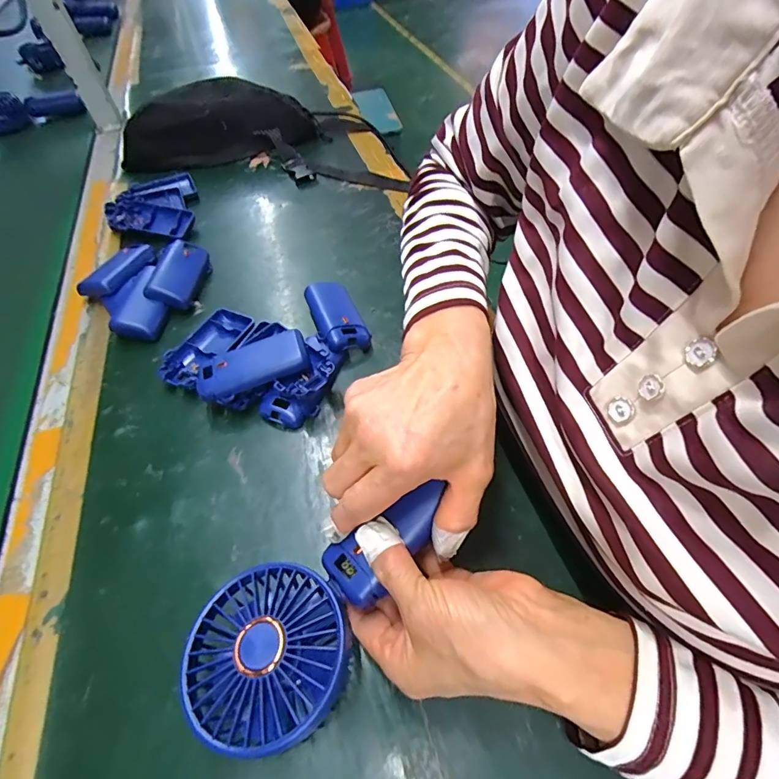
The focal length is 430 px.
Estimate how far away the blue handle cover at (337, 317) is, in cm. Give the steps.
Edges: (325, 281), (364, 351)
Physical span ≈ 7.8 cm
Span in the image = √((364 - 325)² + (351 - 281)²) = 80 px
Distance = focal length · physical span / span in the image = 430 · 7.8 / 80 = 41.9 cm
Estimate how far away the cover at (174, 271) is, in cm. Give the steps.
Edges: (195, 245), (168, 306)
Physical span ≈ 7.1 cm
Span in the image = √((195 - 168)² + (306 - 245)²) = 67 px
Distance = focal length · physical span / span in the image = 430 · 7.1 / 67 = 45.6 cm
